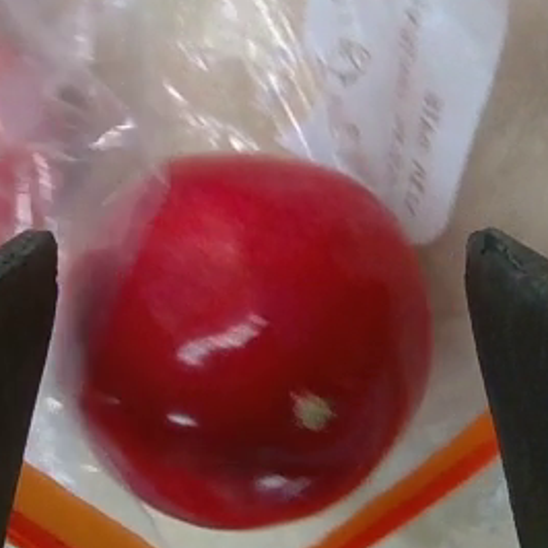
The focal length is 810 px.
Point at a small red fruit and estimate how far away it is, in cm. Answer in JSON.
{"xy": [254, 336], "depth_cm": 13.7}
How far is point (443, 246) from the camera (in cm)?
19.2
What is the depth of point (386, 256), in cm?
15.3
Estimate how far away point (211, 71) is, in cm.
21.4
